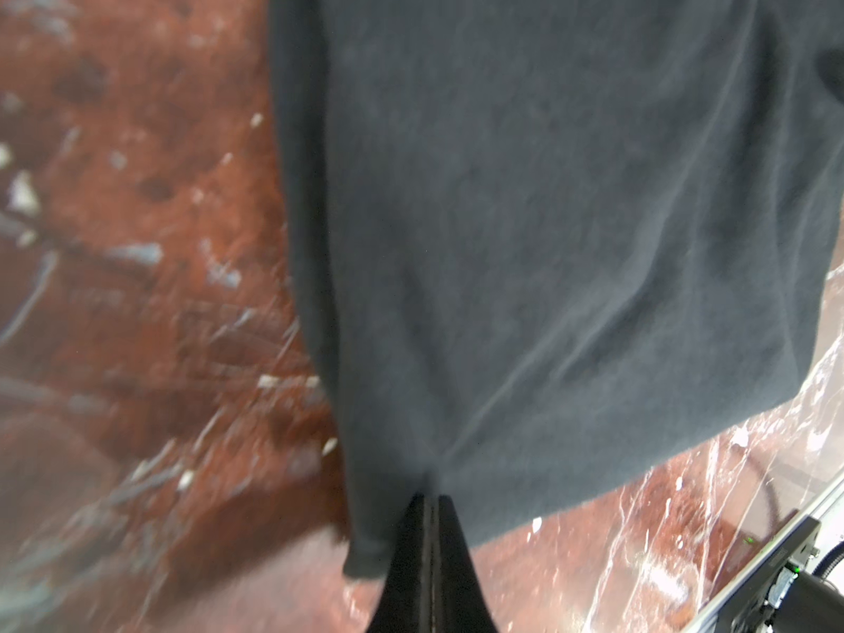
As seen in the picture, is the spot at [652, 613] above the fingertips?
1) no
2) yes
1)
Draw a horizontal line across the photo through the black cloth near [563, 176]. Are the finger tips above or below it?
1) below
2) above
1)
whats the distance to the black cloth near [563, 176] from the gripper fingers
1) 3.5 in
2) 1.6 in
1)
